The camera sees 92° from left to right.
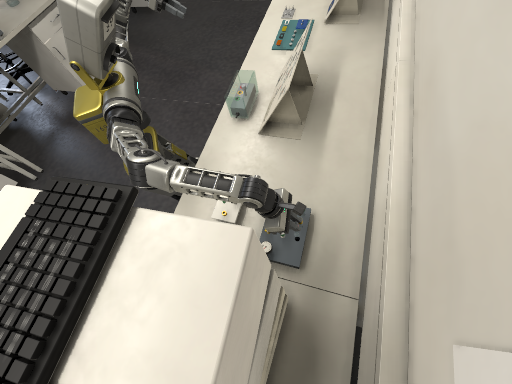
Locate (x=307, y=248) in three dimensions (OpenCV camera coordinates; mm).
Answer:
(177, 194, 843)

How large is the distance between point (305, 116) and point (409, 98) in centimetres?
43.3

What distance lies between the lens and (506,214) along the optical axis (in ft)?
0.97

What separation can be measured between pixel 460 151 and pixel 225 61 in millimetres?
2953

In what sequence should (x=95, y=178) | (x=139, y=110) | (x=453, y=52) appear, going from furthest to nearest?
(x=95, y=178), (x=139, y=110), (x=453, y=52)

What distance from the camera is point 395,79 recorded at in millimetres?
851

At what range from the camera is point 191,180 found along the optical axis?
574 millimetres

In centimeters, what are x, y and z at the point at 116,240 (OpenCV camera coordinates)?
(-17.0, 5.9, 30.0)

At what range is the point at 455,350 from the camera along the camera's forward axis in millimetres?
337

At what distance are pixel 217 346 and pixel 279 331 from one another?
1.866 feet

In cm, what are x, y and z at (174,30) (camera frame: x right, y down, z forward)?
(-112.8, -223.5, 340.4)

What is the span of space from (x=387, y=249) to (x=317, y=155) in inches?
20.64

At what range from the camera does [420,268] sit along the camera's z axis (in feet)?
1.64

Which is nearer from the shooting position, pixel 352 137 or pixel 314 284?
pixel 314 284

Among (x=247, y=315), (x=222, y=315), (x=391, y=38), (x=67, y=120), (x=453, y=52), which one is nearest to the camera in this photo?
(x=222, y=315)

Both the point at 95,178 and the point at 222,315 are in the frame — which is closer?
the point at 222,315

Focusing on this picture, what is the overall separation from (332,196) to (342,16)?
3.850ft

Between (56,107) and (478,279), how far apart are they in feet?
13.06

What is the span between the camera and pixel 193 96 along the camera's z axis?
105.90 inches

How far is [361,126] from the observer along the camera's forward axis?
1.05 m

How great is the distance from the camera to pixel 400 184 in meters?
0.65

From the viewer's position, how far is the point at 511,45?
34.6cm
